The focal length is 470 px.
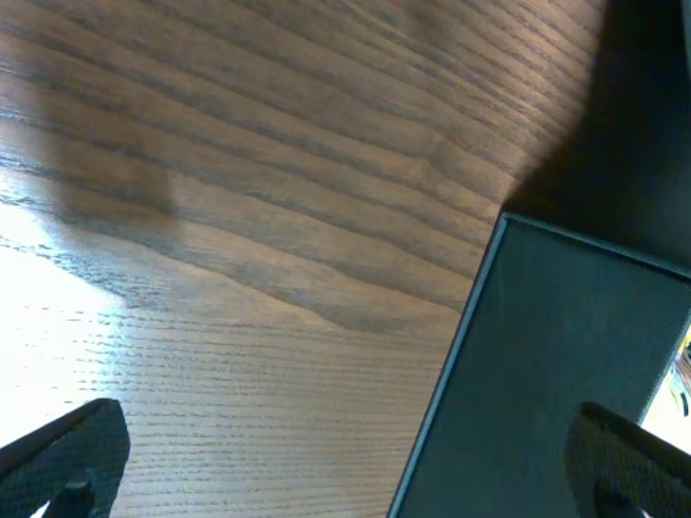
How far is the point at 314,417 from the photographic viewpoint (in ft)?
0.634

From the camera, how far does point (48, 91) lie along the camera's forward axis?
0.396 ft

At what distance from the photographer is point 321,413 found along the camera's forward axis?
7.65 inches

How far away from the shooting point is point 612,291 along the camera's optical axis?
154mm

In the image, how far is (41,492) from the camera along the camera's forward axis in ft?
0.231

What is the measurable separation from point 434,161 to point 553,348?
0.268 ft

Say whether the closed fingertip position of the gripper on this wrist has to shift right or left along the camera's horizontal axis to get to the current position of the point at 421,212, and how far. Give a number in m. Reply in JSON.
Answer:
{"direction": "right", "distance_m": 0.030}

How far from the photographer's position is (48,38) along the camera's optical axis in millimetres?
117

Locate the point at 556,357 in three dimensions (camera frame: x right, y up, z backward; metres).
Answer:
(0.076, -0.036, -0.168)

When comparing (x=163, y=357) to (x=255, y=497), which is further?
(x=255, y=497)

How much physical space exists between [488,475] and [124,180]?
0.569 feet

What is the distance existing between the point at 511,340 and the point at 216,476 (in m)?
0.129

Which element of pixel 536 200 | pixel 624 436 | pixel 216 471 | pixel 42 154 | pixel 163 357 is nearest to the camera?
pixel 624 436

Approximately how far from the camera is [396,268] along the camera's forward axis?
0.185 metres

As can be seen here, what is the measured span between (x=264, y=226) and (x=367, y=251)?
0.136 feet

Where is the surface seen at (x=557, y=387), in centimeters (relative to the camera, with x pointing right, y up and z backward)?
(7.6, -4.6, -16.5)

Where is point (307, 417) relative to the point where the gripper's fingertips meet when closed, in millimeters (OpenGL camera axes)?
(-15, -31, -97)

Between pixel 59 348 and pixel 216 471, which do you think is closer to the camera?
pixel 59 348

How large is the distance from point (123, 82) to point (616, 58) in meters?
0.193

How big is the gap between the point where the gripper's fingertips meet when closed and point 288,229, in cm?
8.2

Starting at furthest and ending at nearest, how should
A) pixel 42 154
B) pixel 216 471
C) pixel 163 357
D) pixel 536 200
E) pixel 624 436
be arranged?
pixel 536 200, pixel 216 471, pixel 163 357, pixel 42 154, pixel 624 436

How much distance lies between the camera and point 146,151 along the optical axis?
0.135 metres

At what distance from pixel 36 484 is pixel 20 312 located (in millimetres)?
83

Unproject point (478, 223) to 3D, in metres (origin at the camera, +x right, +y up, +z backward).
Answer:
(0.056, 0.015, -0.195)

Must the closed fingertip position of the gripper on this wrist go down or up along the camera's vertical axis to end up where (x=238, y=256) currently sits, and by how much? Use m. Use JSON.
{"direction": "up", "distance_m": 0.035}

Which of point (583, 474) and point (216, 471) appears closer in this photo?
point (583, 474)

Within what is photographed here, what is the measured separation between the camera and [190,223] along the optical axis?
5.77 inches
